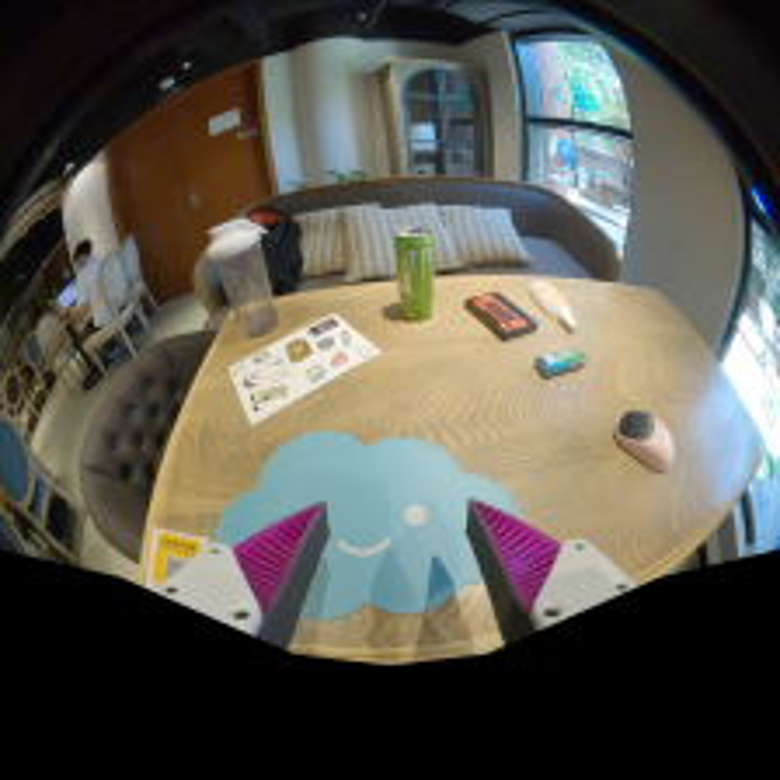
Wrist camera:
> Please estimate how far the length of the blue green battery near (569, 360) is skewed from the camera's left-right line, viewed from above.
Around 9 deg.
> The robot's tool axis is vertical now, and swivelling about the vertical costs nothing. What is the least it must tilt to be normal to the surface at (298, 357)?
Around 1 deg.
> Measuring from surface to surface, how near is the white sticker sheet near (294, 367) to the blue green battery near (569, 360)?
Around 0.23 m.
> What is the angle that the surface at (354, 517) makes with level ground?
Around 0 deg.
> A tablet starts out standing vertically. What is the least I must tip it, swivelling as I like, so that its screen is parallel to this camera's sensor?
Around 47 deg.
